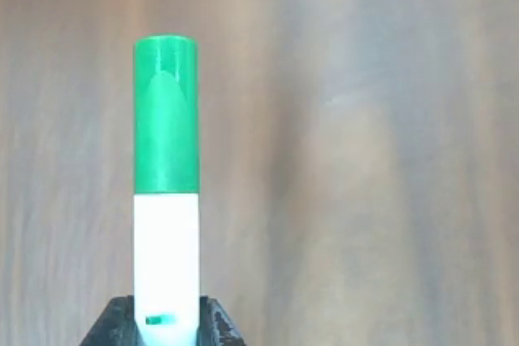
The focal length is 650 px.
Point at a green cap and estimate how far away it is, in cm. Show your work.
Pixel: (164, 58)
Opposite edges: (166, 36), (166, 192)
Apparent size = 192 − 36 = 156 px
True size ≈ 3.0 cm
Depth = focal length × true size ÷ apparent size = 650 × 3.0 ÷ 156 = 12.5 cm
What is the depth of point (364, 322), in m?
0.25
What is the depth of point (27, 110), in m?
0.27
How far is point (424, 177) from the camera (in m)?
0.25
